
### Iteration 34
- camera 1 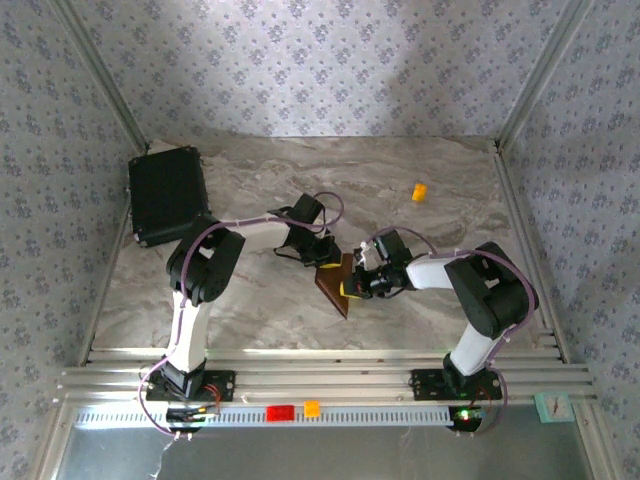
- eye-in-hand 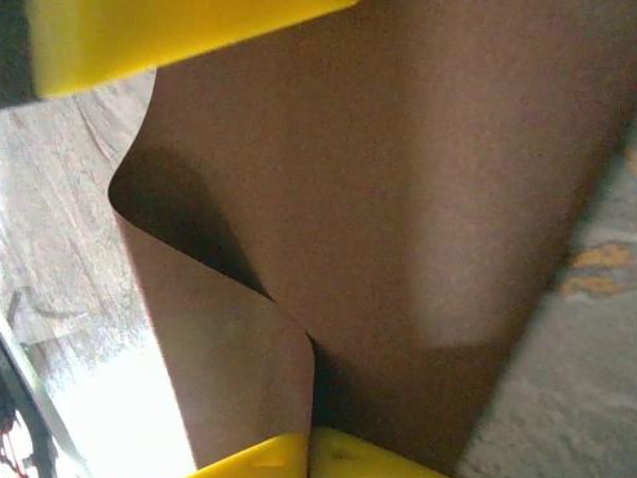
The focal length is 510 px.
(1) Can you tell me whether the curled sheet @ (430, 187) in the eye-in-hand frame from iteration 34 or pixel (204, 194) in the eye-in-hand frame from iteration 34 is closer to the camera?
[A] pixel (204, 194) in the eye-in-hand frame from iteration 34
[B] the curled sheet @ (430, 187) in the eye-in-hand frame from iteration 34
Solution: B

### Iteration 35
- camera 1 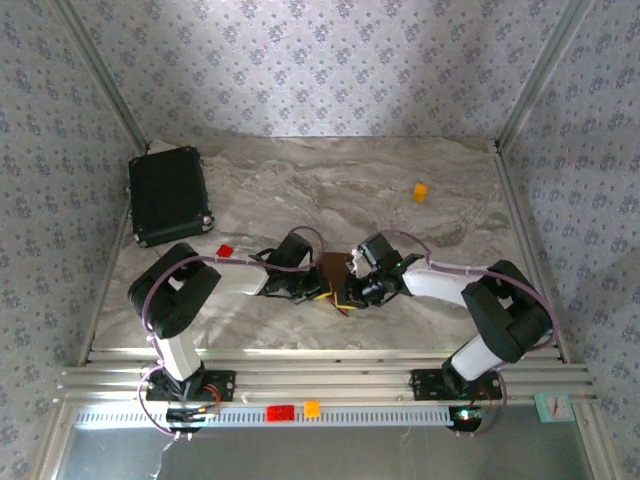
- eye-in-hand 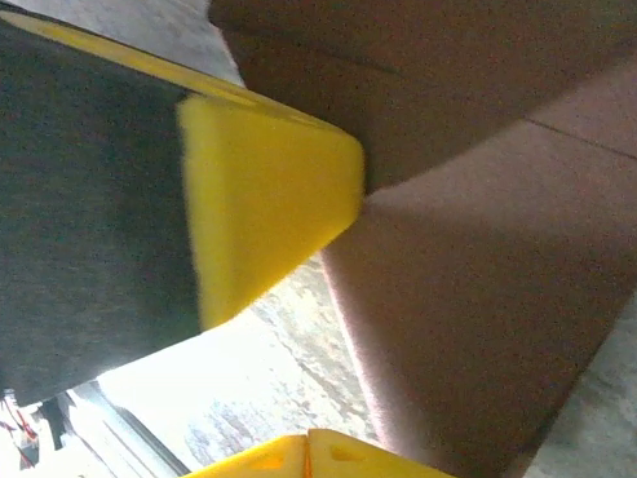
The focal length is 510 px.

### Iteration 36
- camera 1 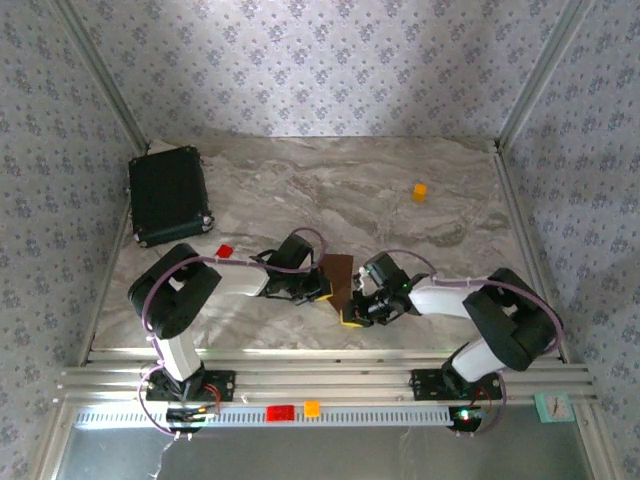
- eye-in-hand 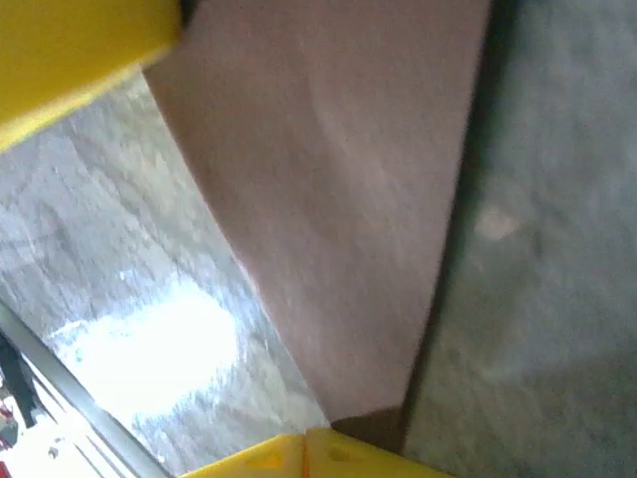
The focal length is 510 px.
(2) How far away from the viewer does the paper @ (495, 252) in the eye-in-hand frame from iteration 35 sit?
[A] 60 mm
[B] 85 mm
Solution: B
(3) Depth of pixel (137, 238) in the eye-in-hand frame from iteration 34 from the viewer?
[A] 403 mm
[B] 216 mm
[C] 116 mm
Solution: C
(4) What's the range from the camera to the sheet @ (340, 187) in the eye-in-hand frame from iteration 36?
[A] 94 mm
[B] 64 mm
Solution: B
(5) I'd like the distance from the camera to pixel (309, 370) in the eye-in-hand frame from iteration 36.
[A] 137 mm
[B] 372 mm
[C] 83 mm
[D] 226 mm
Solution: C
